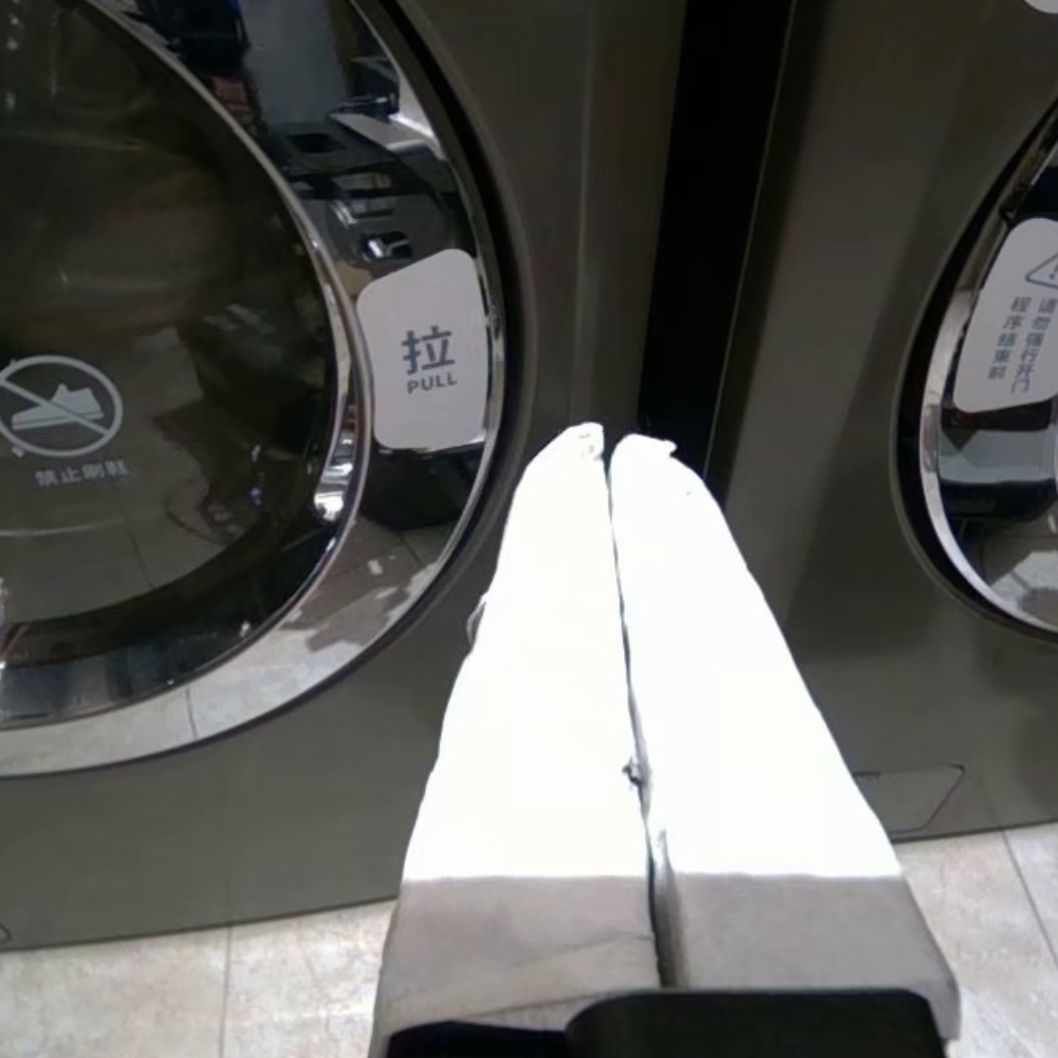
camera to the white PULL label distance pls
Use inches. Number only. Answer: 17.4
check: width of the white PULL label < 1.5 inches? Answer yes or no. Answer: No.
